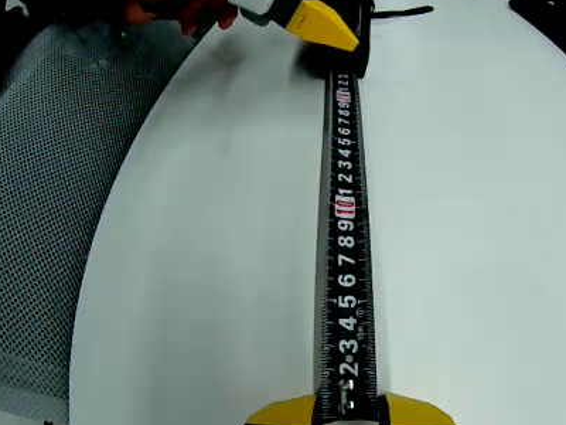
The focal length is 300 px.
measured depth of the blade at <344, 213> ... 6 inches
pixel <289, 123> z-depth ... 8 inches
proximity winner pixel <203, 359> vs pixel <184, 157> ... Pixel <203, 359>
estimated depth of pixel <355, 233> ... 5 inches
the blade at <344, 213> to pixel <500, 220> straight line ... 4 inches
